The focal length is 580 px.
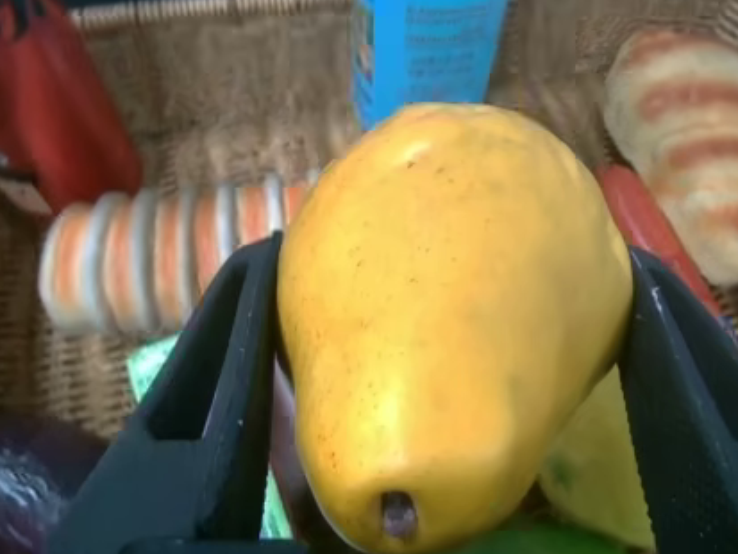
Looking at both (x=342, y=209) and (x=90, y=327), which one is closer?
(x=342, y=209)

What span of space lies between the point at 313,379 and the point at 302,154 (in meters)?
0.215

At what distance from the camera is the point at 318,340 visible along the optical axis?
0.305ft

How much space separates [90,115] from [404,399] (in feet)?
0.674

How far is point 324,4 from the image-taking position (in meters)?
0.267

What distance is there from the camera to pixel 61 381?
9.26 inches

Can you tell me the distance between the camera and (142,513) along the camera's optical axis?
0.075 metres

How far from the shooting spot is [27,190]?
0.777ft

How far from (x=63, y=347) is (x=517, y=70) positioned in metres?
0.257

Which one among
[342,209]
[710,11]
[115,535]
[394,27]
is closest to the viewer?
[115,535]

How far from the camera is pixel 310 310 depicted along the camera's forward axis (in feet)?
0.317

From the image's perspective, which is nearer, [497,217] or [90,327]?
[497,217]

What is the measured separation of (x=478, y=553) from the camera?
15.4 cm

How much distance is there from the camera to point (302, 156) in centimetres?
28.9

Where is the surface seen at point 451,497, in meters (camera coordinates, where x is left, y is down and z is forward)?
(-0.011, 0.030, 0.077)

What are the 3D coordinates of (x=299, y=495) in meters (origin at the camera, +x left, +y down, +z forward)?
(0.021, 0.066, 0.174)

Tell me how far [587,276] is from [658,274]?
0.025 metres
